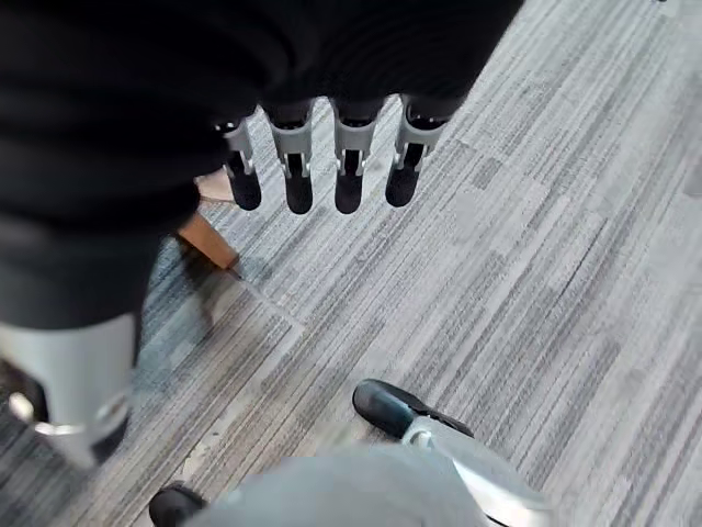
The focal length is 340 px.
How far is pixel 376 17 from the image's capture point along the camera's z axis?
0.216 feet

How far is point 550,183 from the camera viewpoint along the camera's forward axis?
0.704 m

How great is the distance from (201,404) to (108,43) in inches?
24.77

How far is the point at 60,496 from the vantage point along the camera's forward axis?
22.21 inches

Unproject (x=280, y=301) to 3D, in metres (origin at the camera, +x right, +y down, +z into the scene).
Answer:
(-0.118, 0.034, 0.643)

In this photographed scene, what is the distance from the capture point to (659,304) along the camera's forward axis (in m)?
0.652

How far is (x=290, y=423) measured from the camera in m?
0.585

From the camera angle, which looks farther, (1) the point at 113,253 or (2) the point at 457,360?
(2) the point at 457,360

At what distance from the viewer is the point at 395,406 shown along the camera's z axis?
21.30 inches

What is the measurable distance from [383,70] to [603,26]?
3.585 feet

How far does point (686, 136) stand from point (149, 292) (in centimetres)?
115.9

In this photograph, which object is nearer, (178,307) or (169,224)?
(169,224)

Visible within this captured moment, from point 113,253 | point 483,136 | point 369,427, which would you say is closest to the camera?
point 113,253

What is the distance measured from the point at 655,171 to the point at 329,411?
820mm

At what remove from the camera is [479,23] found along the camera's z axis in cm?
7.2

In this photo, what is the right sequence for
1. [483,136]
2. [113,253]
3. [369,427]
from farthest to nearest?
[483,136]
[369,427]
[113,253]

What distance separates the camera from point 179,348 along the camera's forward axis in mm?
624

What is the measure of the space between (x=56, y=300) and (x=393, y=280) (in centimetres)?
59.2

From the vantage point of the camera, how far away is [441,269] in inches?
25.90

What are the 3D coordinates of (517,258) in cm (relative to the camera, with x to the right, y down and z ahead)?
(33.6, -4.8, 66.6)

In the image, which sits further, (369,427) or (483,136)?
(483,136)

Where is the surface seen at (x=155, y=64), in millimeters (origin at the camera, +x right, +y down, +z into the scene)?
(-35, -41, 64)

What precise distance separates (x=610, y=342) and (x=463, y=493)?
20.43 inches
